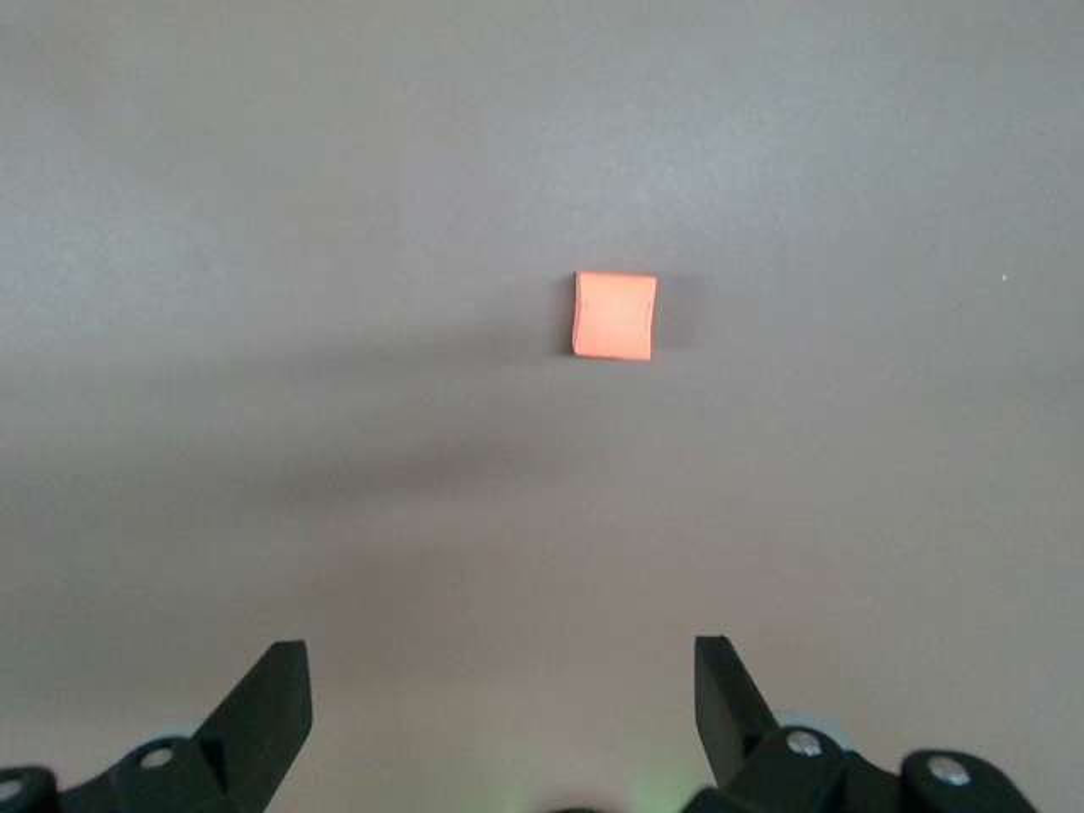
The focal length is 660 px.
Point to the orange block, then give the depth in cm.
=> 613,315, 52 centimeters
